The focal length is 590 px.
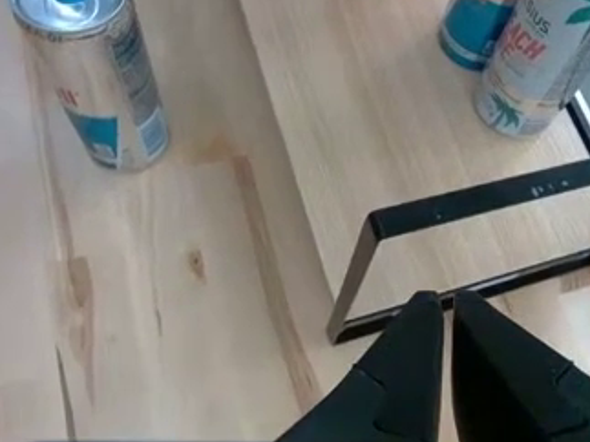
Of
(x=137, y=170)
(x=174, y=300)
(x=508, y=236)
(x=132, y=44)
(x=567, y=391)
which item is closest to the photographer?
(x=567, y=391)

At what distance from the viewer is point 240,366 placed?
35.9 centimetres

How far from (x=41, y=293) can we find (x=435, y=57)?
0.29m

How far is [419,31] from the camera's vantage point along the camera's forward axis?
407 millimetres

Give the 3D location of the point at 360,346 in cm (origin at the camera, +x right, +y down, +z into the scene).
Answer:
(4.1, 7.7, 36.5)

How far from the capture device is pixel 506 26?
12.75 inches

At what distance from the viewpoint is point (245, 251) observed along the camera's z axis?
388 mm

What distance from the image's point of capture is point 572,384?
0.06 m

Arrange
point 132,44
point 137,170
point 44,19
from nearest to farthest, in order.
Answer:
point 44,19, point 132,44, point 137,170

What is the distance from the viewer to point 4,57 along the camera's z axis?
1.436 feet

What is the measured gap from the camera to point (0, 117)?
1.374ft

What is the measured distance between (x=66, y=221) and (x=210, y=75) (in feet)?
0.46

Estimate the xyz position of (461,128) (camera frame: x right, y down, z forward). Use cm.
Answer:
(10.9, -6.1, 37.7)

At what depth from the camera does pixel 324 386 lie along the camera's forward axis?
35.5 centimetres

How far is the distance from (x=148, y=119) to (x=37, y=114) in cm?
9.6

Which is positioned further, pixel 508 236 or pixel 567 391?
pixel 508 236

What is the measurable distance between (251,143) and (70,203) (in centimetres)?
11.9

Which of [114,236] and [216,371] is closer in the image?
[216,371]

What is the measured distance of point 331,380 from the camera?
0.36m

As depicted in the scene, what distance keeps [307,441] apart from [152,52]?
0.42 m

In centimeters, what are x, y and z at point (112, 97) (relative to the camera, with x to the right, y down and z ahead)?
(-9.4, -6.5, 33.4)

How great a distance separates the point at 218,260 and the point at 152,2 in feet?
0.69

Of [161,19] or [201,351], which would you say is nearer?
[201,351]
